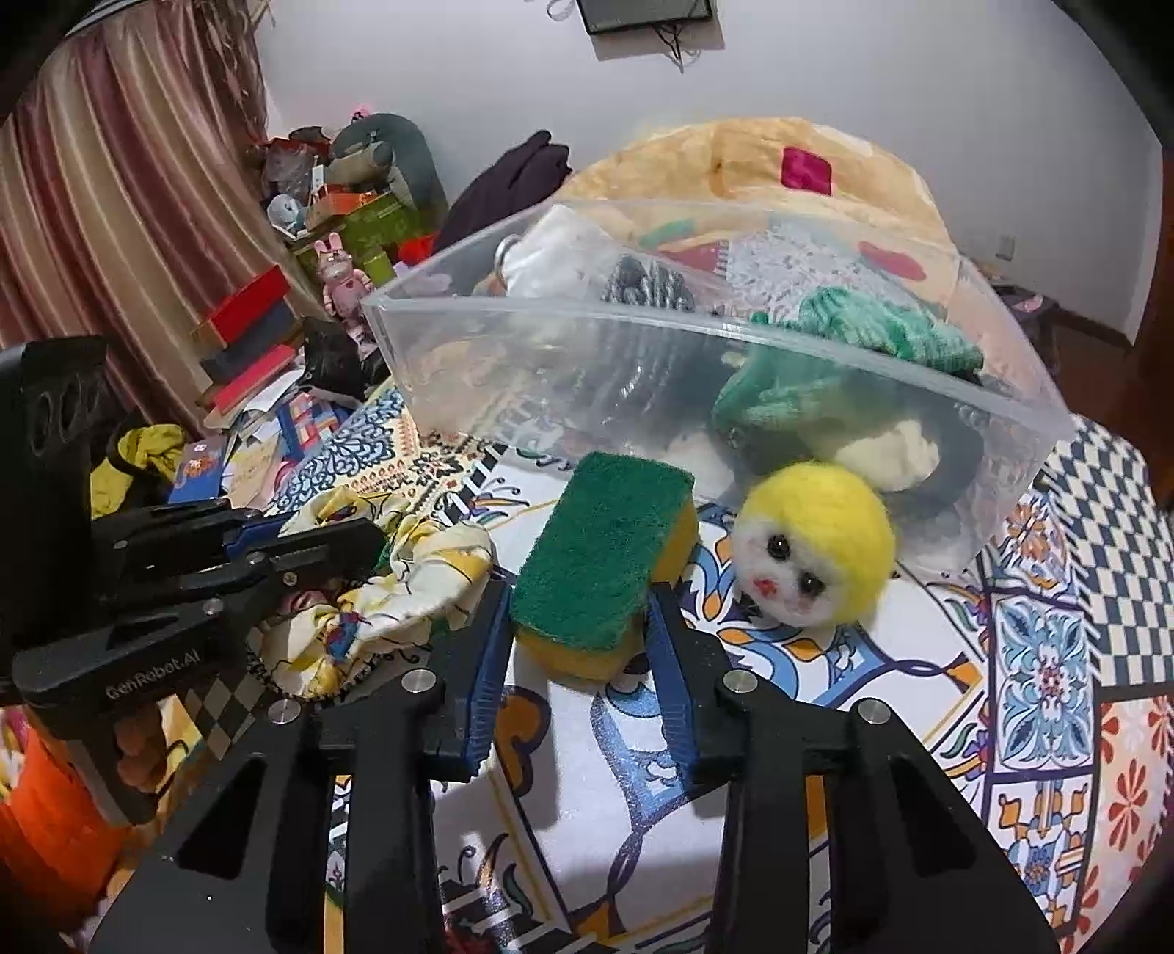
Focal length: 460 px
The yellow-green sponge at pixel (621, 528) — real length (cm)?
6.7
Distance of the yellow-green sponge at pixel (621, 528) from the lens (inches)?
4.8
